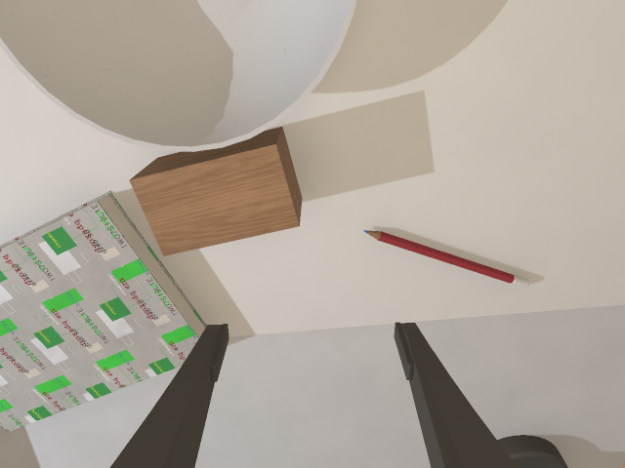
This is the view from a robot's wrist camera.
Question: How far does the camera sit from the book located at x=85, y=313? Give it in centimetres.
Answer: 33.0 centimetres

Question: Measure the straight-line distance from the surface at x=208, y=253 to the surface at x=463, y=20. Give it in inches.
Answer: 9.3 inches

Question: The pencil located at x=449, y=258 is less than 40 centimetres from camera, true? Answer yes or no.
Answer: yes

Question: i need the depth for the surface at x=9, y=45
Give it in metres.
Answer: 0.218 metres

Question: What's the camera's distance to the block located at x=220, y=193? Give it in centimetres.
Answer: 25.5 centimetres

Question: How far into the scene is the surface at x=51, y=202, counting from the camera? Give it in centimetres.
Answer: 31.2 centimetres

